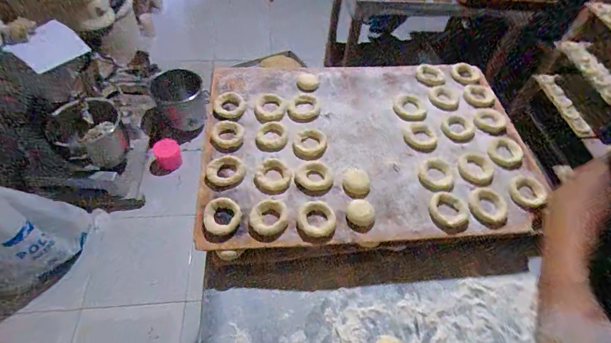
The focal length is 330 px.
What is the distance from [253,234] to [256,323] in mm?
128

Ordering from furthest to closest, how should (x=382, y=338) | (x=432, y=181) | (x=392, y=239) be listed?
(x=432, y=181)
(x=392, y=239)
(x=382, y=338)

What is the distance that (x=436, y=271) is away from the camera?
566mm

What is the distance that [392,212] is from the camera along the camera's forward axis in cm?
54.8

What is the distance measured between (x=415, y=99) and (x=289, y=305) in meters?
0.488

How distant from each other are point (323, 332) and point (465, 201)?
31.9cm

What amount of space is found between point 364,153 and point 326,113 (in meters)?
0.120

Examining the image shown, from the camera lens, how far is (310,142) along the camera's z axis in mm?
615

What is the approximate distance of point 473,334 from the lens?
1.633 ft

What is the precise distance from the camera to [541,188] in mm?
585

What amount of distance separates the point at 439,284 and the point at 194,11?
56.0cm

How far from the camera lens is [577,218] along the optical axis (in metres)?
0.527

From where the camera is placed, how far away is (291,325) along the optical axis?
1.602 ft

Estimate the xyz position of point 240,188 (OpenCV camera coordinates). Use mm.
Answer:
(-107, 28, 553)

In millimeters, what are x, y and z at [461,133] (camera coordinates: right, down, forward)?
(310, -77, 661)

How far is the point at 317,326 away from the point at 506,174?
1.403 ft

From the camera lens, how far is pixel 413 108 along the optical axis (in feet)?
2.288

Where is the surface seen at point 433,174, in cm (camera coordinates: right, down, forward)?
(23.0, 0.6, 59.7)

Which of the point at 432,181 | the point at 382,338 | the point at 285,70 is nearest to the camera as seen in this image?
the point at 382,338

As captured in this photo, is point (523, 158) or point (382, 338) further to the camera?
point (523, 158)

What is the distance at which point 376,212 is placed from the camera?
1.795 feet

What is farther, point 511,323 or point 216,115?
point 216,115

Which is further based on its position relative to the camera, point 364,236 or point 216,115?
point 216,115
